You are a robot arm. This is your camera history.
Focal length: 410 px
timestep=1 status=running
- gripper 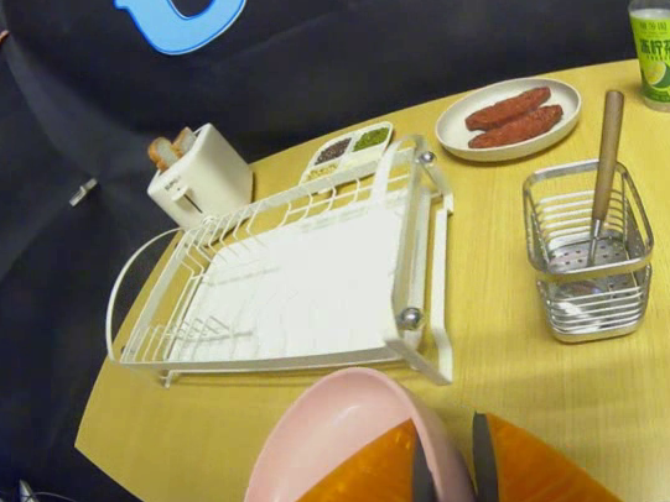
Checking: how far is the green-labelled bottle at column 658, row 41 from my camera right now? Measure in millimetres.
~274 mm
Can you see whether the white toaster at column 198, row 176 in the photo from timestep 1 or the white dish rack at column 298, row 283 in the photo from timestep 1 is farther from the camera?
the white toaster
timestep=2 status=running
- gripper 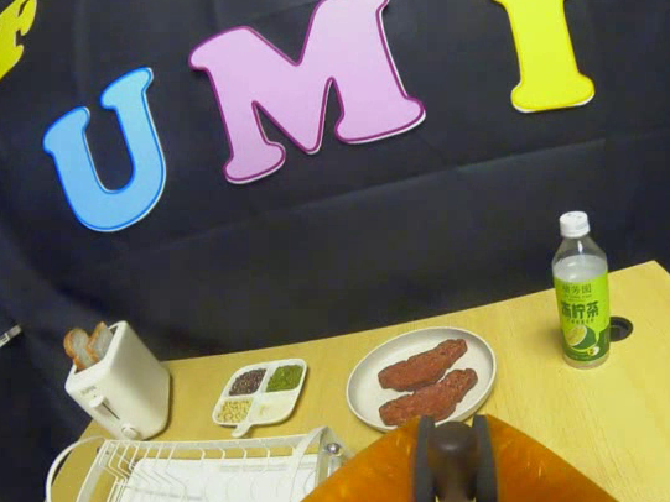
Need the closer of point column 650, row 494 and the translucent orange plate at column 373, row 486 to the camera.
the translucent orange plate at column 373, row 486
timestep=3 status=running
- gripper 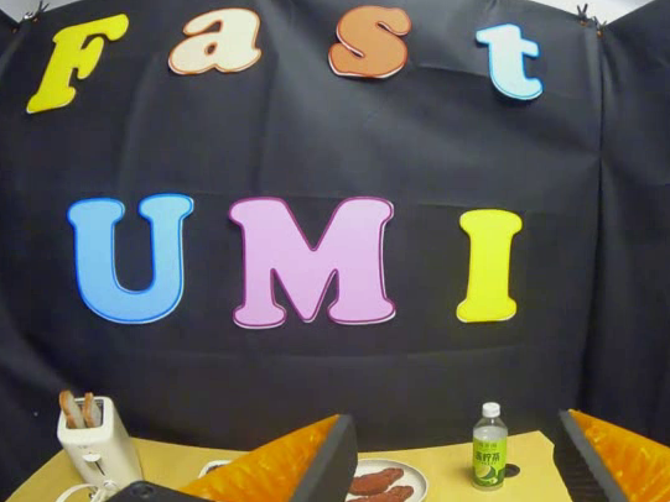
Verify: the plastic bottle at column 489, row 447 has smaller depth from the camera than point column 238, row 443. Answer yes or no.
yes
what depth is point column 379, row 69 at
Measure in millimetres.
~907 mm
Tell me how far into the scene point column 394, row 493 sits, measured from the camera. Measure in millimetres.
~595 mm
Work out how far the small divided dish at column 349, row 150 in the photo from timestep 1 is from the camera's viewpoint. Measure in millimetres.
~662 mm
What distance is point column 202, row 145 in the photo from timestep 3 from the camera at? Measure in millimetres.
~858 mm
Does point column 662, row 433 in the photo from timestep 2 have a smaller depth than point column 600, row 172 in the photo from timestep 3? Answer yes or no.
yes
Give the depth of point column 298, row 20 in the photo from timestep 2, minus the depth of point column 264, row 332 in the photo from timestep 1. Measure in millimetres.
101 mm
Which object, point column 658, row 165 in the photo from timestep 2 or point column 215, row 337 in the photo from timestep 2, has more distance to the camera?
point column 215, row 337 in the photo from timestep 2
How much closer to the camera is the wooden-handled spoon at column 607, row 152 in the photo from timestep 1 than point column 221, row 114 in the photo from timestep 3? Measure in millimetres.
651 mm
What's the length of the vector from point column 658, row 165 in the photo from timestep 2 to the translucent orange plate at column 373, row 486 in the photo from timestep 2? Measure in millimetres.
~815 mm
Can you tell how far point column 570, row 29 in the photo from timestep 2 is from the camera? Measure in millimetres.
~512 mm
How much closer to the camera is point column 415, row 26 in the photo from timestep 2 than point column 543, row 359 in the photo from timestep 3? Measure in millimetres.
370 mm
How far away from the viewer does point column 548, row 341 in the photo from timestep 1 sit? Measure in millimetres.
~268 mm
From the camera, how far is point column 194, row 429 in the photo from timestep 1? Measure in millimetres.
~434 mm
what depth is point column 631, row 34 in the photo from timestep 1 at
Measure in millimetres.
~493 mm
